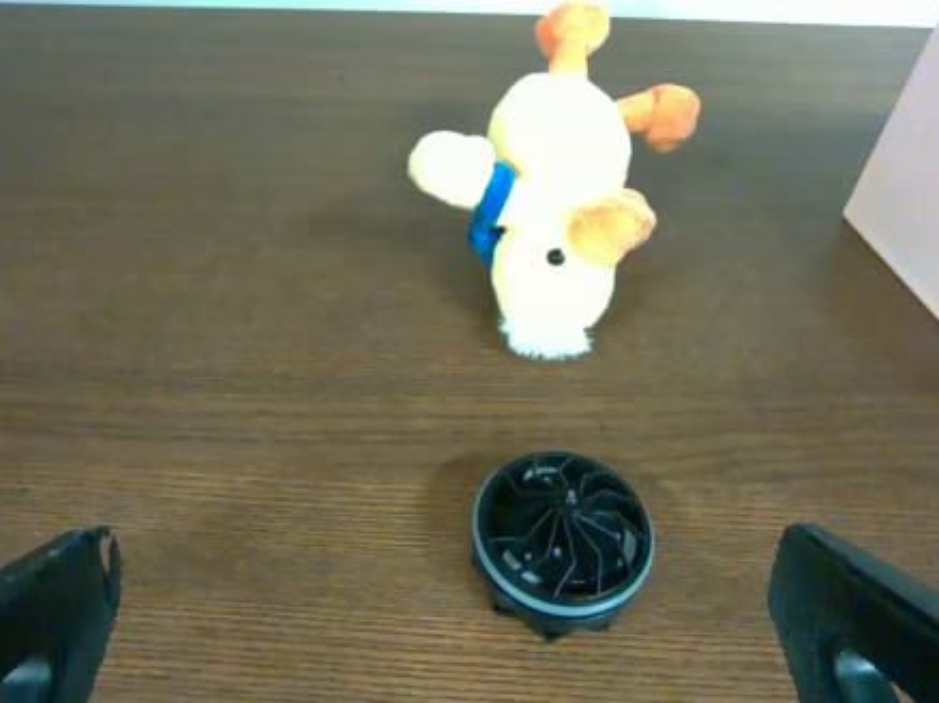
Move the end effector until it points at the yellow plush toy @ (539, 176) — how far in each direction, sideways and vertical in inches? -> right: 1.4 inches, up: 0.1 inches
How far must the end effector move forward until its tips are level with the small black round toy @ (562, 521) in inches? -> about 3.2 inches
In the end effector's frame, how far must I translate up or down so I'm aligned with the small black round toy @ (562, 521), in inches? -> down: 2.6 inches
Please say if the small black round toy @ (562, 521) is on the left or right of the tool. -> right
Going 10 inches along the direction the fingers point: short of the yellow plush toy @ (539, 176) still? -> no
